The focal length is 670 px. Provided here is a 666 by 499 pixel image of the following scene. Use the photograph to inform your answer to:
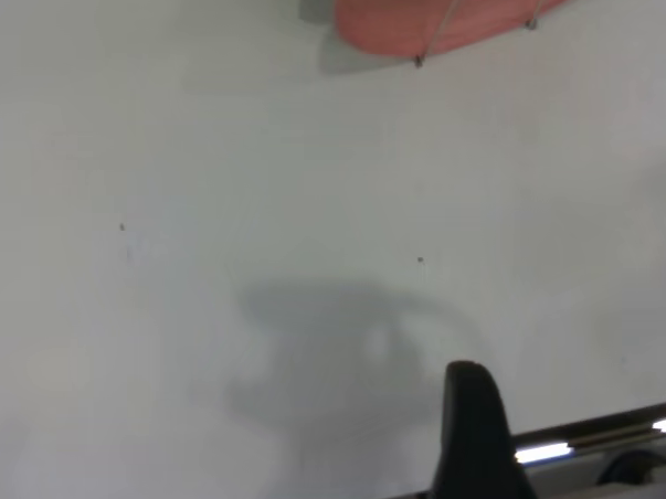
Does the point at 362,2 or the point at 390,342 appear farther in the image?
the point at 390,342

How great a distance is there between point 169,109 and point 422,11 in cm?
19.3

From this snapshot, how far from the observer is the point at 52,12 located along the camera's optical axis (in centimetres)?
50.4

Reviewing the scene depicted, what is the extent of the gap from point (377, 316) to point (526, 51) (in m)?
0.217

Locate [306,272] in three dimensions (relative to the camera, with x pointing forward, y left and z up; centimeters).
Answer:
(48.3, 1.9, -1.6)

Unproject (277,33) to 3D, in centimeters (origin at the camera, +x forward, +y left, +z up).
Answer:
(49.4, 4.0, 15.6)

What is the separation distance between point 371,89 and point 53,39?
0.234 meters

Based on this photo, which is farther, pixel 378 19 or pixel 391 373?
pixel 391 373

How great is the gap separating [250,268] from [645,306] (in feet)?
0.912

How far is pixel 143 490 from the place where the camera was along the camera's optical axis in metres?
0.480

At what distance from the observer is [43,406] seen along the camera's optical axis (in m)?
0.488

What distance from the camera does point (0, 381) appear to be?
49.0cm

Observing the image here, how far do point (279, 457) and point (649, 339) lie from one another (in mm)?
270

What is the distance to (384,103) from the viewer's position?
0.487 metres

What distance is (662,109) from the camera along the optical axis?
1.563ft

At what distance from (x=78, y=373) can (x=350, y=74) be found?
289 millimetres

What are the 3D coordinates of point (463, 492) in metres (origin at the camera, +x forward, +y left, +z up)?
(0.084, -0.016, -0.030)

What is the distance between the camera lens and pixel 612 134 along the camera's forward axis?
477 mm

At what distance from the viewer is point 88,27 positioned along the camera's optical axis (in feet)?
1.646

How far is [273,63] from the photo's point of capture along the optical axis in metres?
0.493
